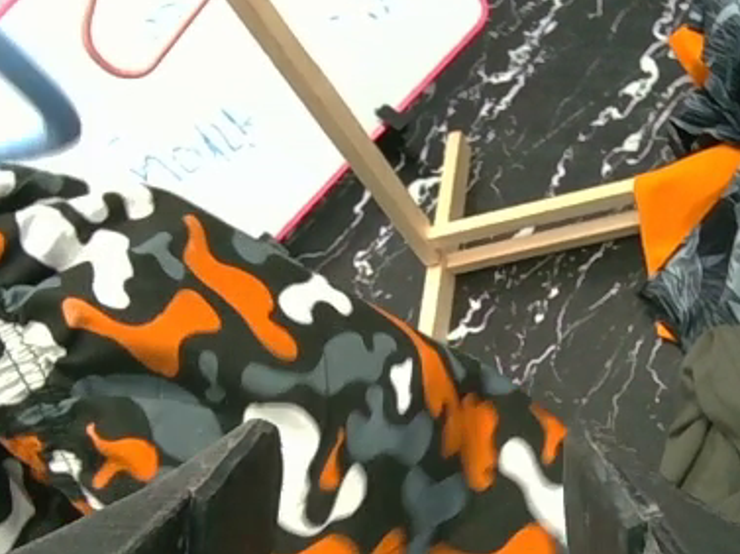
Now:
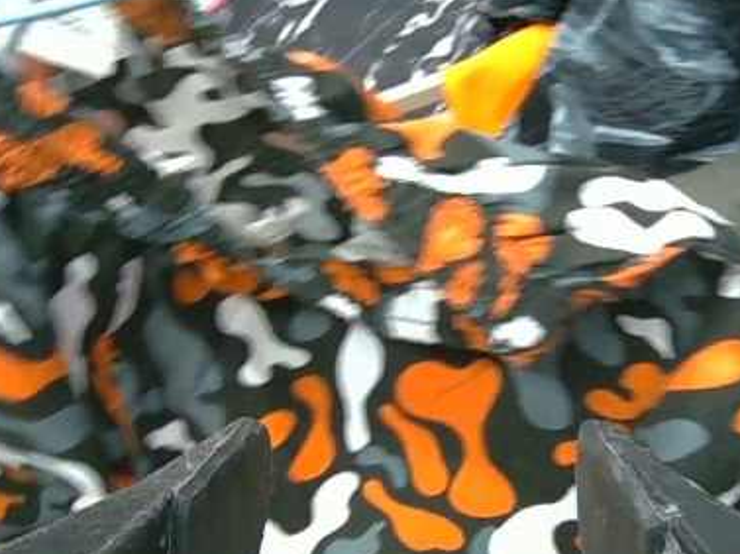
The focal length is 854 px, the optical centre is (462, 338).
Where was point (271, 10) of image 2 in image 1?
[474, 85]
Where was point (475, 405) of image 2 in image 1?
hidden
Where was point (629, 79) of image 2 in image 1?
out of view
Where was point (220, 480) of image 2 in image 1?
on the gripper
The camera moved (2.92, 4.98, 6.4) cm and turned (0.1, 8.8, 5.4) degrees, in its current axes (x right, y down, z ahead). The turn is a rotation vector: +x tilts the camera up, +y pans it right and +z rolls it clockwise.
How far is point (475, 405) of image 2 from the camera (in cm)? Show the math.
Match in image 1: hidden, so can't triangulate
Depth by eye: about 34.0 cm
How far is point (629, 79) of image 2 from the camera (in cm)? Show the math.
Match in image 1: out of view, so can't triangulate
Depth by eye: about 44.7 cm
